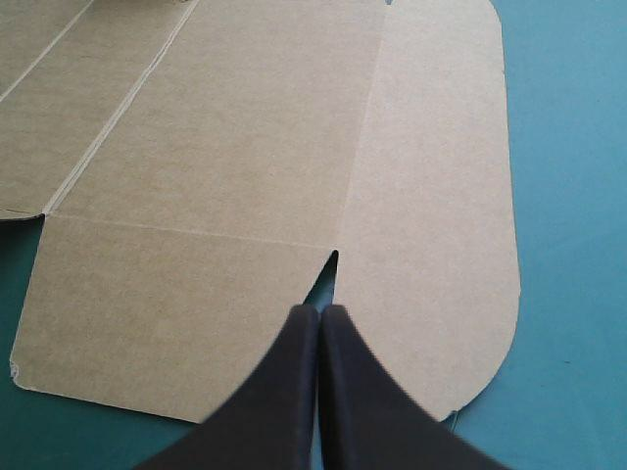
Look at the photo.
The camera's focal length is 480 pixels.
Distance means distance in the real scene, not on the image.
How much distance lies between the spot at pixel <103, 167> and the spot at pixel <593, 87>, point to point?
36.1 cm

Is the spot at pixel <409, 203> more remote from the camera than the spot at pixel <593, 87>? Yes or no?
no

How far off is the spot at pixel <324, 412> from the spot at pixel <409, 203>?
22.0 cm

